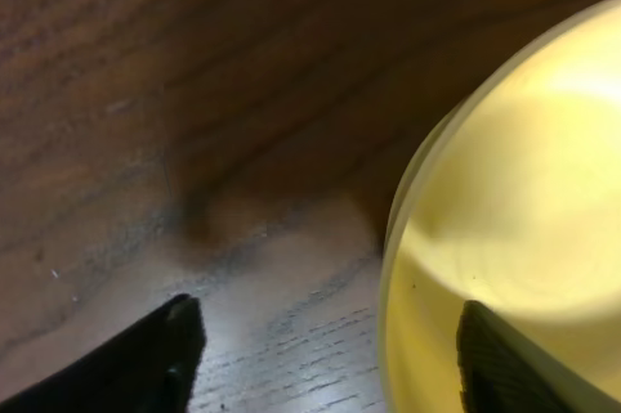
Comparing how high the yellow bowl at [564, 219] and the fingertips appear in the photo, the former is higher.
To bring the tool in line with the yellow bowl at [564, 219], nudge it right.
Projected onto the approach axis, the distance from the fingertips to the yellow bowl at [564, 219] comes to 3.0 cm.
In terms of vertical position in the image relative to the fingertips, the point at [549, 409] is further down.
